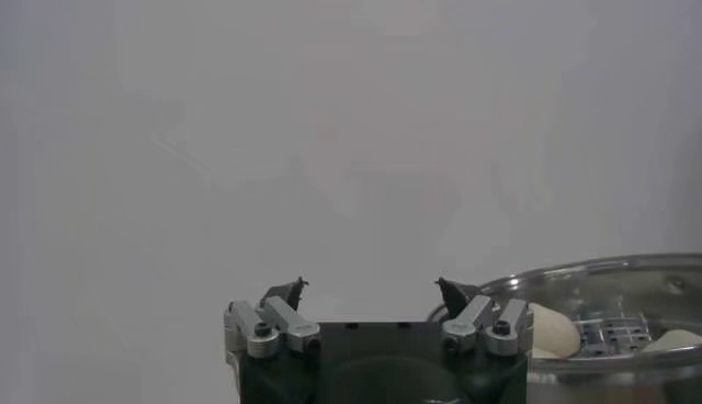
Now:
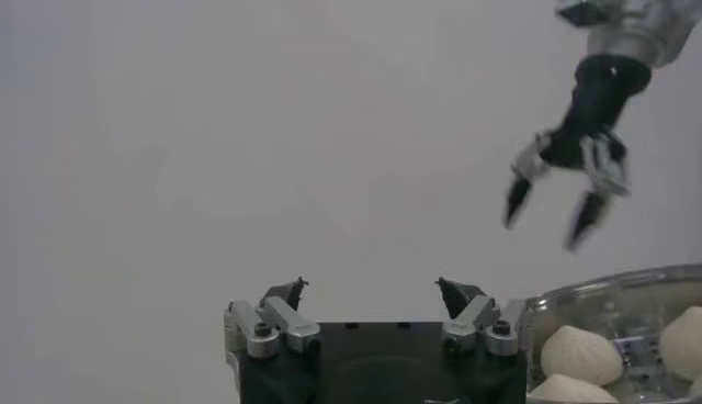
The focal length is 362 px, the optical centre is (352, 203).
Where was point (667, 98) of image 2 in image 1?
[651, 104]
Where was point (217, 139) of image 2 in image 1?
[211, 99]
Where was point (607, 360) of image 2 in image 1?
[567, 336]
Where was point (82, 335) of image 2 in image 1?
[59, 282]
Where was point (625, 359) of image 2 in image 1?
[583, 337]
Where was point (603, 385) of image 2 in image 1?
[562, 356]
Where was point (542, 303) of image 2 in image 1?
[514, 283]
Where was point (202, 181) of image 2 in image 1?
[192, 140]
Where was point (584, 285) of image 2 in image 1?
[554, 269]
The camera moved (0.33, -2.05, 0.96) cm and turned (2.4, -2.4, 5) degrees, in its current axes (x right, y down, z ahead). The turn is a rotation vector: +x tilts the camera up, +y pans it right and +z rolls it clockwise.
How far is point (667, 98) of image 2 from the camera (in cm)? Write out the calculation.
Same point in image 1: (651, 104)
Lens distortion: small
With the camera's turn undone = (651, 104) rotated by (-2.4, 2.4, -5) degrees = (664, 90)
Parallax in y = 90 − 98 = -8 px, too small to triangulate
Depth ≈ 73.1 cm
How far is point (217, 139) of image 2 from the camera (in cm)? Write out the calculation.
Same point in image 1: (211, 99)
Lens distortion: small
With the camera's turn undone = (211, 99) rotated by (-2.4, 2.4, -5) degrees = (222, 128)
Parallax in y = 128 − 139 = -11 px
Pixels from centre = 128 − 203 = -75 px
Depth = (focal length × move down − pixels from centre × move ahead) / parallax = (362 × (-2.05) − (-75) × 0.96) / (-11) = (-742.1 − (-72)) / (-11) = -670.1 / (-11) = 60.9 cm
